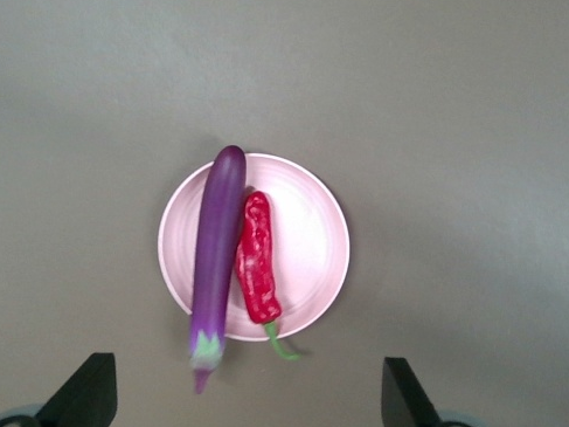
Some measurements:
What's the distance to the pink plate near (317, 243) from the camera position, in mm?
482 millimeters
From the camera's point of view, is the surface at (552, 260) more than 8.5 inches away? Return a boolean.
True
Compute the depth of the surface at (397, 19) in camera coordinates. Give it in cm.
44.9 centimeters
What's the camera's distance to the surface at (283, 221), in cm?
48.3 centimeters
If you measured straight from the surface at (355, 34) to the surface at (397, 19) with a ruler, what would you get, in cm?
4.4 centimeters
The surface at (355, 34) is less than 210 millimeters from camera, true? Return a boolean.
False
